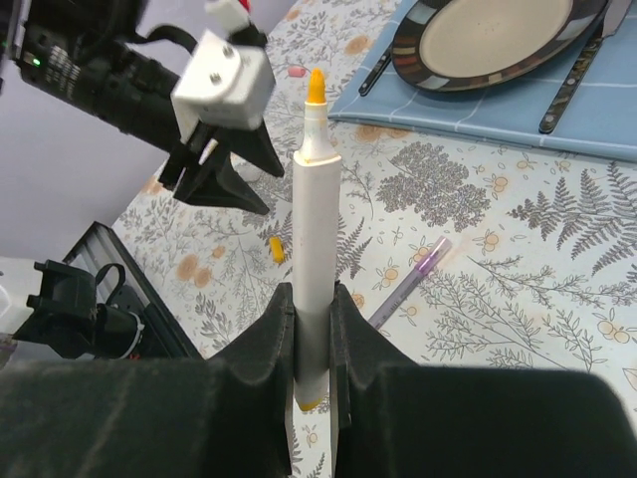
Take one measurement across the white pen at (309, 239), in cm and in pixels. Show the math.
Physical size ≈ 1.2 cm
Edges: (293, 239), (337, 239)
Apparent size = 337 − 293 = 44 px
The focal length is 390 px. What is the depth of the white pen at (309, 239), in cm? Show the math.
Depth = focal length × physical size / apparent size = 390 × 1.2 / 44 = 10.6 cm
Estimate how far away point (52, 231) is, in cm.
68.6
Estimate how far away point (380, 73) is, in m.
0.507
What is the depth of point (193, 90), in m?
0.219
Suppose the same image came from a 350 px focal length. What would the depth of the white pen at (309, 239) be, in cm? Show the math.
Depth = focal length × physical size / apparent size = 350 × 1.2 / 44 = 9.5 cm
